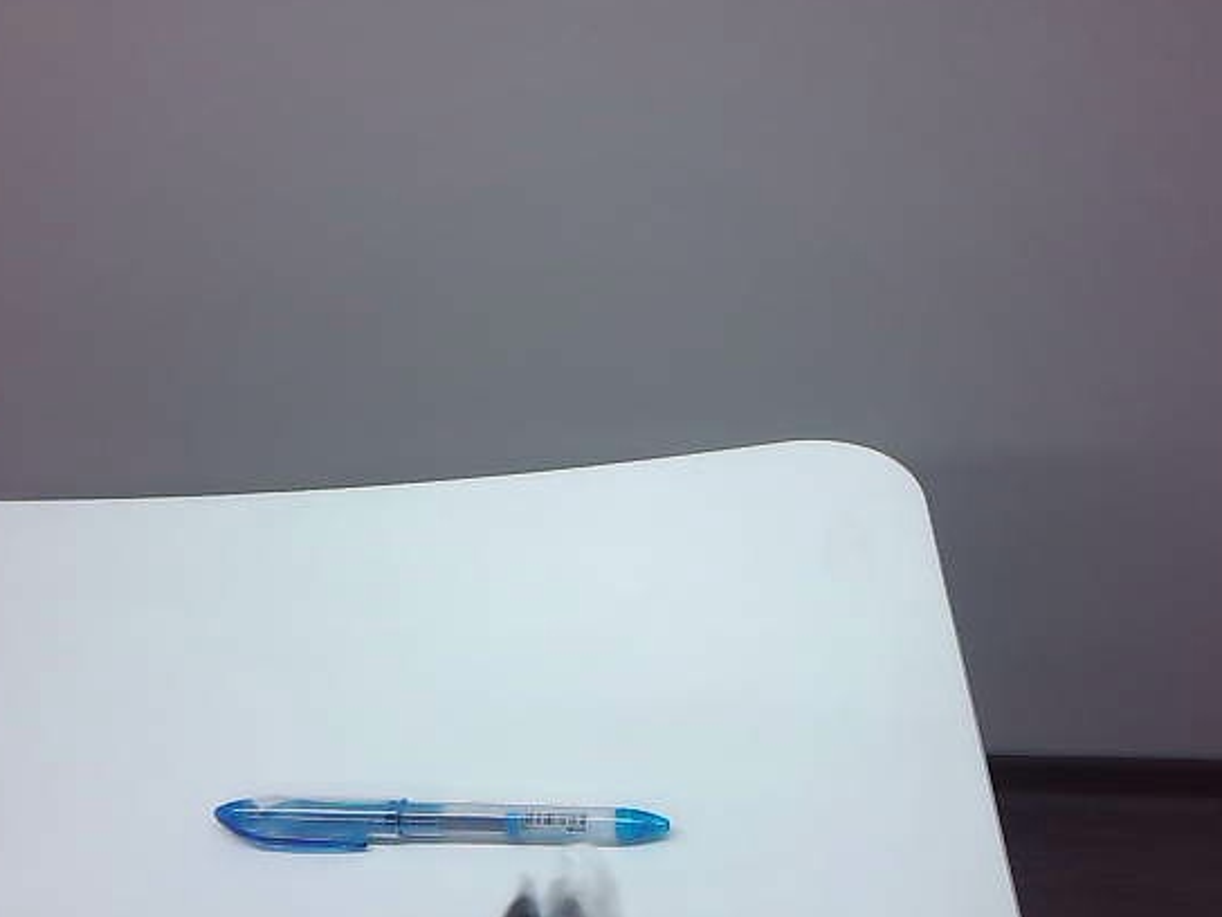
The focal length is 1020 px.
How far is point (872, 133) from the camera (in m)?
0.68
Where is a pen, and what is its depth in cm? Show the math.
Position in the image: (445, 821)
Edges: (223, 824), (670, 824)
Size in the image = 670 - 223 = 447 px
Actual size ~ 15.0 cm
Depth = focal length * actual size / size in the image = 1020 * 15.0 / 447 = 34.2 cm
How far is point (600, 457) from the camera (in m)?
0.88
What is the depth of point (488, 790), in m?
0.34
